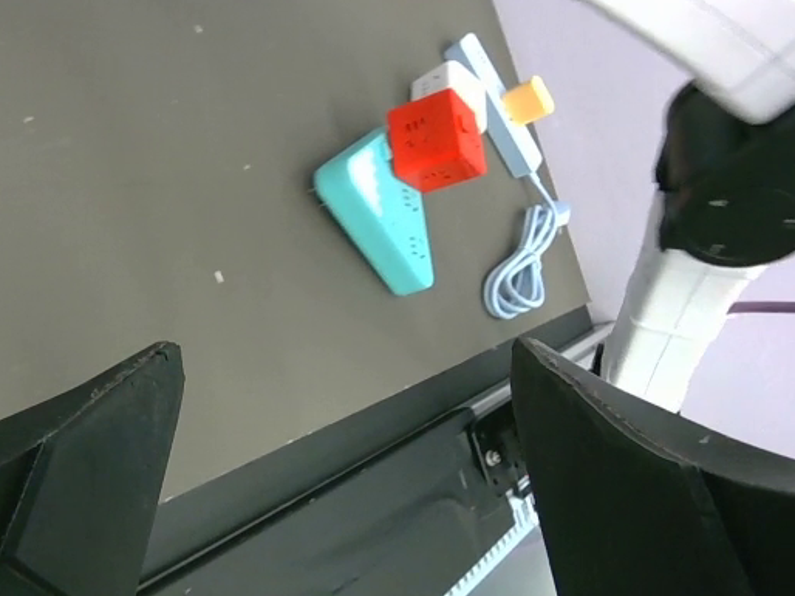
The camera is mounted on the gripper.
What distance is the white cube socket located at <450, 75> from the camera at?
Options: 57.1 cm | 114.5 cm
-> 57.1 cm
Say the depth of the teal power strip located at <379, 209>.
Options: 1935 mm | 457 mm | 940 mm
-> 457 mm
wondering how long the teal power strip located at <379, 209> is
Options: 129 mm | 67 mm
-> 129 mm
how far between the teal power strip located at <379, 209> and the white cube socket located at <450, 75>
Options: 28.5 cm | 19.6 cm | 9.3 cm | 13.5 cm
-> 19.6 cm
